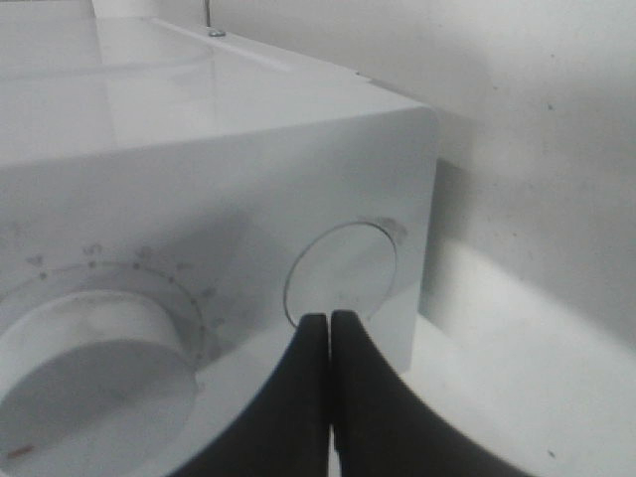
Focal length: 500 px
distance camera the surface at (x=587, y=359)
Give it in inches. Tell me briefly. It's roughly 4.6 inches from the lens.
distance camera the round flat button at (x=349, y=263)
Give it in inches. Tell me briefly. It's roughly 5.2 inches from the lens.
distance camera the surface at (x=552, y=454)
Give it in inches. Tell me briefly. It's roughly 5.1 inches from the lens.
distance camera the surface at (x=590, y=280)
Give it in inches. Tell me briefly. It's roughly 4.5 inches from the lens.
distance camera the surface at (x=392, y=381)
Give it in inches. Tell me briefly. It's roughly 3.4 inches from the lens.
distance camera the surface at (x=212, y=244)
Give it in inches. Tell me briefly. It's roughly 4.3 inches from the lens.
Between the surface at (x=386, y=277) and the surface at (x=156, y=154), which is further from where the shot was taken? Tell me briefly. Probably the surface at (x=386, y=277).
